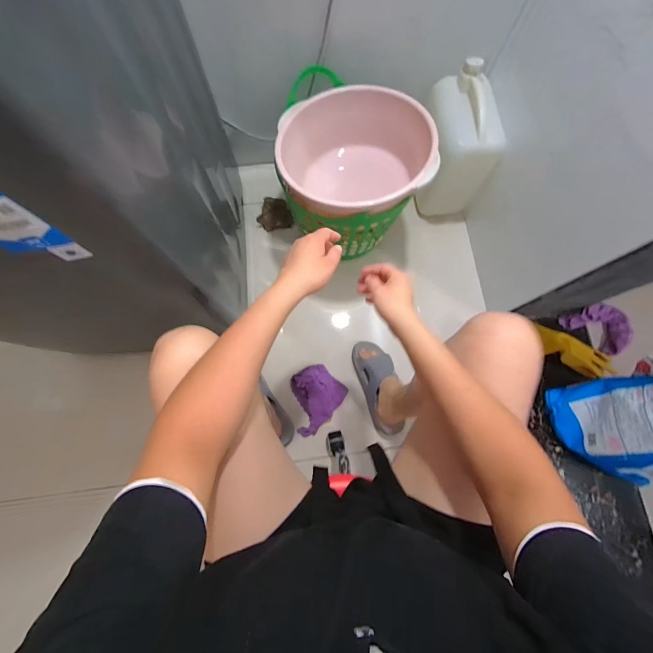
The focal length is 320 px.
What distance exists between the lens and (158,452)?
0.317m

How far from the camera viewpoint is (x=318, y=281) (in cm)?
42.0

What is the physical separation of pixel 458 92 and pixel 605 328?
32.88 inches

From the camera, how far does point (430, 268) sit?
1.050 m

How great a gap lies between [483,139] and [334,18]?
1.412ft

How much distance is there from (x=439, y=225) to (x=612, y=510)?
0.964 metres

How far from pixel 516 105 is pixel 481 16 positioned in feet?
0.718

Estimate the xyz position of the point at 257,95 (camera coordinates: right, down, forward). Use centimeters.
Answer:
(-18.2, -61.2, 84.3)

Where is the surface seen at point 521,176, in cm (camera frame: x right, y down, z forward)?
(50.0, -38.5, 81.6)

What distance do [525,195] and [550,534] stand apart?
80.7cm

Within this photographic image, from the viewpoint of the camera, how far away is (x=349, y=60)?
2.637ft

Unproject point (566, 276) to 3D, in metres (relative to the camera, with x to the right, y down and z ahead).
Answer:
(0.513, -0.107, 0.682)

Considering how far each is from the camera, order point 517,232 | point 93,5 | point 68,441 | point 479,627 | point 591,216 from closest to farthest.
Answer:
point 479,627
point 93,5
point 591,216
point 517,232
point 68,441

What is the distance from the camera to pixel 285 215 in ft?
3.292

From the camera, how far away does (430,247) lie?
3.453 feet

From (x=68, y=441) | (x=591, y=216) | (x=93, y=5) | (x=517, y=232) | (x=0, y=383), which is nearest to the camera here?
(x=93, y=5)

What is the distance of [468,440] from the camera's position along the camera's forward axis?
36.6 centimetres

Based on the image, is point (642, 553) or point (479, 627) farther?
point (642, 553)

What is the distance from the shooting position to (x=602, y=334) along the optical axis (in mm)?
1004

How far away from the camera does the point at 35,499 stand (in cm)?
98.4

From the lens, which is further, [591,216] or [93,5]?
[591,216]

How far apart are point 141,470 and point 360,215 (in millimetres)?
630

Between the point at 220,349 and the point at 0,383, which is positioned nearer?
the point at 220,349
